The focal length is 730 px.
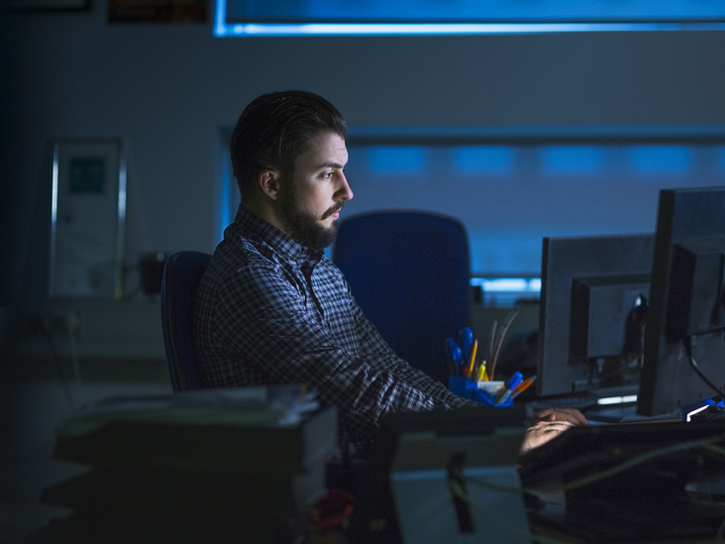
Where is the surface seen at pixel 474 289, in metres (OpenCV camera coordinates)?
(0.41, 0.07, 2.73)

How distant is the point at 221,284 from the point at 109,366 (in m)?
1.68

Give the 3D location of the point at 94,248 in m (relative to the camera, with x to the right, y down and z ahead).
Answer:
(-1.01, -0.09, 2.70)

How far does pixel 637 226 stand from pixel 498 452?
2.44m

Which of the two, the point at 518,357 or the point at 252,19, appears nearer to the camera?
the point at 518,357

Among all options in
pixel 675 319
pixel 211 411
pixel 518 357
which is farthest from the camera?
pixel 518 357

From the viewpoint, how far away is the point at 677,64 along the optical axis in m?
2.76

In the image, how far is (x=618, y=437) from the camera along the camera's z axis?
0.88 meters

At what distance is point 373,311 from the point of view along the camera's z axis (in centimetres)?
201

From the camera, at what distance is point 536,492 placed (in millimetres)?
959

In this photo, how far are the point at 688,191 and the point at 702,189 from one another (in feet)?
0.19

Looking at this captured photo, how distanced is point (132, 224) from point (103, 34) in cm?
74

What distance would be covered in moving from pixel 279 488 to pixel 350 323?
944 mm

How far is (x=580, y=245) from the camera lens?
137cm

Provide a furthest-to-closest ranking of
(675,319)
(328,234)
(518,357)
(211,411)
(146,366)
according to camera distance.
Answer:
(146,366)
(518,357)
(328,234)
(675,319)
(211,411)

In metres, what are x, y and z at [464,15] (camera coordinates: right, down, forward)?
(0.38, -0.97, 2.78)

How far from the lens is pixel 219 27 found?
278 centimetres

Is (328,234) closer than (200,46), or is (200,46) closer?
(328,234)

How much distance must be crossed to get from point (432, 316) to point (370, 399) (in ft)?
2.93

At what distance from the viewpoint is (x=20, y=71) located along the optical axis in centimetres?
278

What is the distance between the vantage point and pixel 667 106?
2.77m

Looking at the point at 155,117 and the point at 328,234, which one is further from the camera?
the point at 155,117

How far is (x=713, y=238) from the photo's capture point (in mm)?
1122
